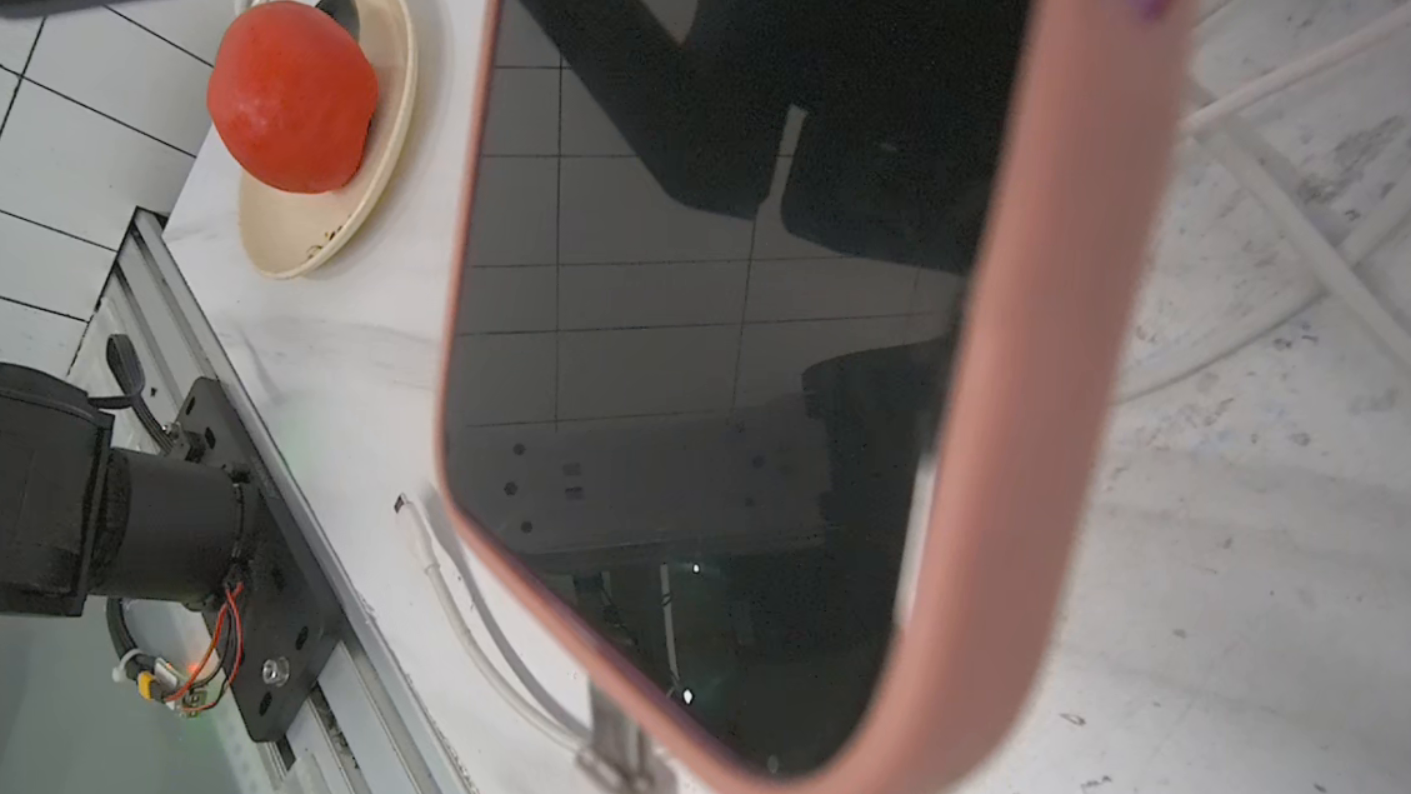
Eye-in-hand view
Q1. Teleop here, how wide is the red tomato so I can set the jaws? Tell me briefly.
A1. Maybe 0.07 meters.

